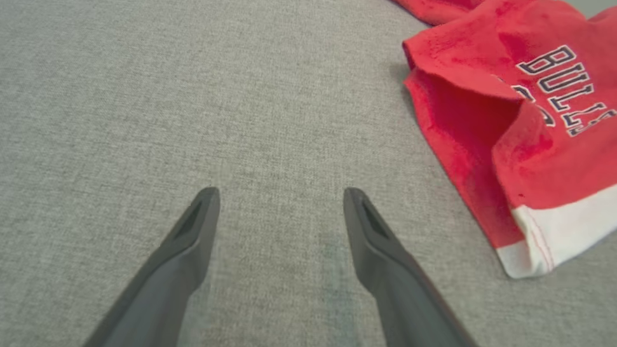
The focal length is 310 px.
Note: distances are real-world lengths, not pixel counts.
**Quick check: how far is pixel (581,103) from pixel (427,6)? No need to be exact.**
About 12 cm.

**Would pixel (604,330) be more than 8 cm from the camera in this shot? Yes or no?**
Yes.

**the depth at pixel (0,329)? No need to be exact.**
About 8 cm.

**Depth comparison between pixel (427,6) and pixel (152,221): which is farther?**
Pixel (427,6).

